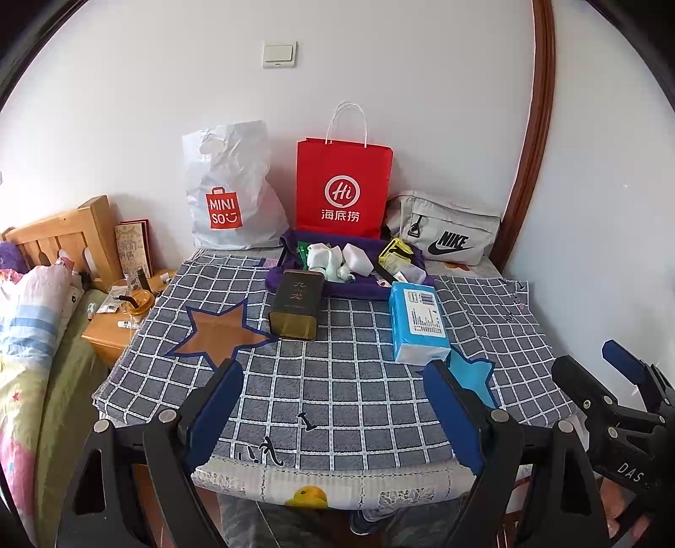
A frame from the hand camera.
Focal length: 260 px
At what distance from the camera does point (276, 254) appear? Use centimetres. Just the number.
63.8
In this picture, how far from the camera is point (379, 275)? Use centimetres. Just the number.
60.4
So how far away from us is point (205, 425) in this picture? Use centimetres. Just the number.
7.2
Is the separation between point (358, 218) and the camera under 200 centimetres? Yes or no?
yes
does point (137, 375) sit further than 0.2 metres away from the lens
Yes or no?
yes
